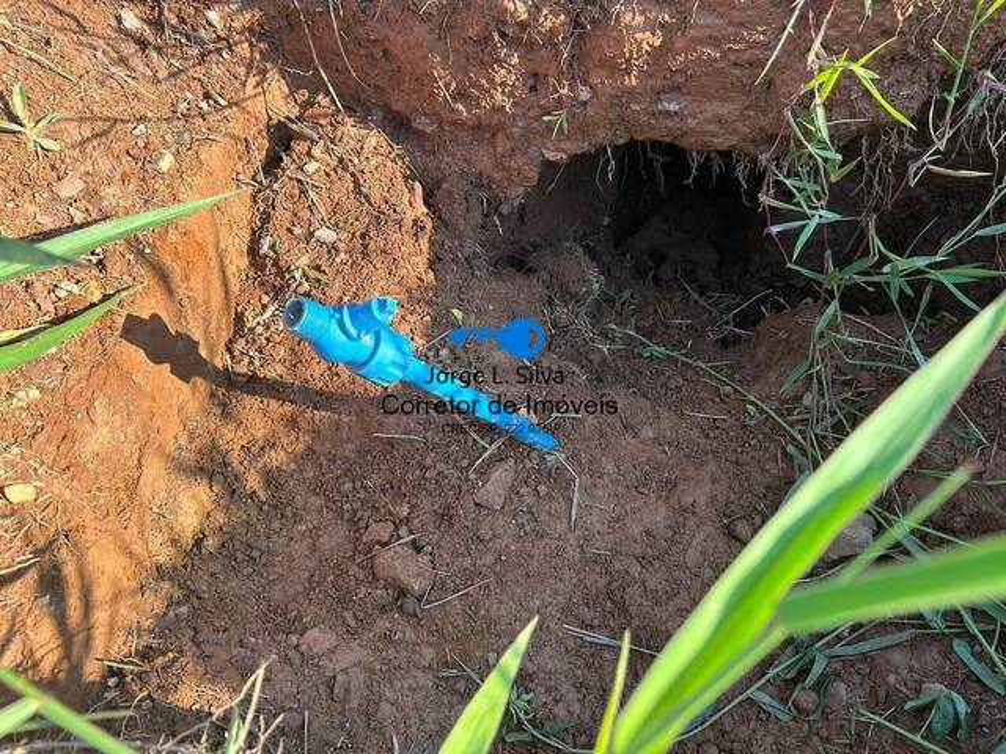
Depth-wise, of pixel x=407, y=98 and the blue pvc pipe fitting, the nearer is the blue pvc pipe fitting.
Measured in 3D, the distance from the blue pvc pipe fitting @ x=393, y=360 to the small rock @ x=404, y=570 is 17.8 centimetres.
The small rock @ x=404, y=570 lies at roughly 89.6 centimetres from the camera.
